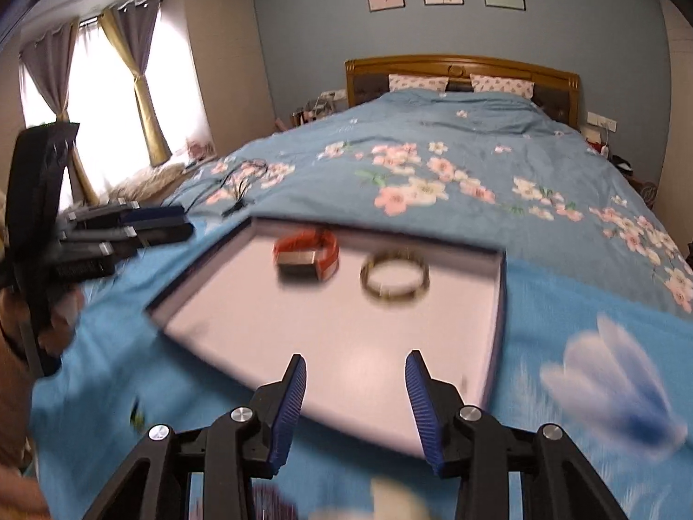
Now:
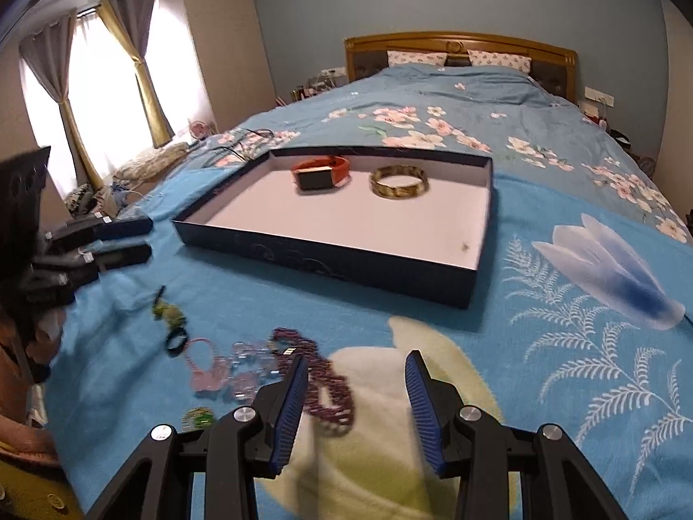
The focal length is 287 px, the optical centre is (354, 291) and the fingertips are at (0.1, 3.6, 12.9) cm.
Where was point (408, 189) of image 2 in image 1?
[403, 296]
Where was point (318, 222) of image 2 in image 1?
[297, 338]
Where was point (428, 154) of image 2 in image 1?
[431, 241]
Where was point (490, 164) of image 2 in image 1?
[502, 258]
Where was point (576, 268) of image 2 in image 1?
[583, 404]
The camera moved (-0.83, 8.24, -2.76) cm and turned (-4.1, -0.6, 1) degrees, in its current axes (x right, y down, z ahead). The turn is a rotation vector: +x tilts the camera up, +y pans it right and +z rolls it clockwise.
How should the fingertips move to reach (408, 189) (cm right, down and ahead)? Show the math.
Same point in image 1: (403, 296)
Lens distortion: small
With the camera's turn undone = (403, 296) rotated by (4.1, 0.6, -1) degrees = (406, 275)
Shift in y = 275 - 189 = 86 px
Pixels from centre = 275 - 291 = -16 px
Depth = (focal length × move down - pixels from centre × move ahead) / shift = (287 × 8.24 - (-16) × (-2.76)) / 86 = (2364.88 - 44.16) / 86 = 2320.72 / 86 = 27.0 cm
Right of the camera ≈ 5.4 cm
Down from the camera ≈ -10.2 cm
Offset = (right, down, depth) - fingertips = (5.4, -10.2, 27.0) - (0.1, 3.6, 12.9) = (5.3, -13.8, 14.1) cm
Would closing now pinch that exact spot? no
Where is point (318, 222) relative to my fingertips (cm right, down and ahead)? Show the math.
Same point in image 1: (297, 338)
Lens distortion: small
With the camera's turn undone = (297, 338) rotated by (4.1, 0.6, -1) degrees = (301, 318)
Shift in y = 318 - 222 = 96 px
Pixels from centre = 318 - 291 = 27 px
Depth = (focal length × move down - pixels from centre × move ahead) / shift = (287 × 8.24 - 27 × (-2.76)) / 96 = (2364.88 - (-74.52)) / 96 = 2439.4 / 96 = 25.4 cm
Right of the camera ≈ -3.3 cm
Down from the camera ≈ -6.3 cm
Offset = (right, down, depth) - fingertips = (-3.3, -6.3, 25.4) - (0.1, 3.6, 12.9) = (-3.4, -9.9, 12.5) cm
Would closing now pinch that exact spot? no
